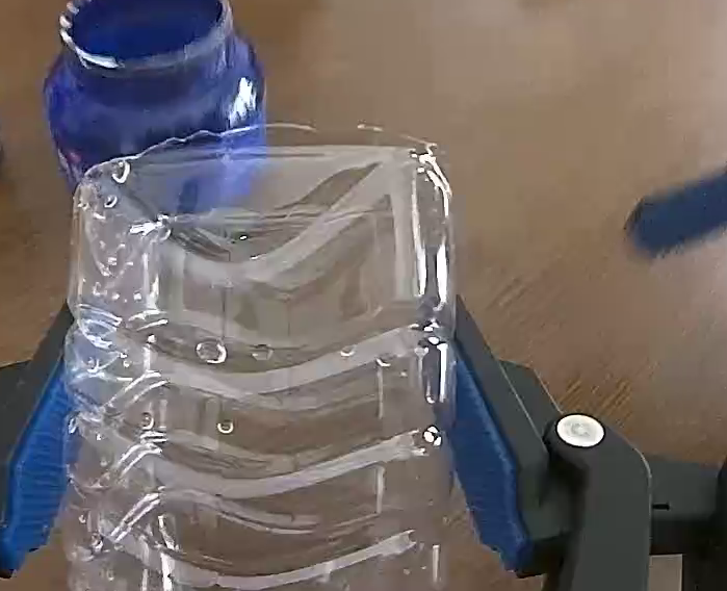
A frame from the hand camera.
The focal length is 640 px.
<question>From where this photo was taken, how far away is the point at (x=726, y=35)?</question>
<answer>19 inches.</answer>
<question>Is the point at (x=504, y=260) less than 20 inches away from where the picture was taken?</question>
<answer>Yes.</answer>
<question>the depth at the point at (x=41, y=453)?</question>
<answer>3 inches.</answer>
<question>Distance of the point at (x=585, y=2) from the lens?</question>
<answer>19 inches.</answer>
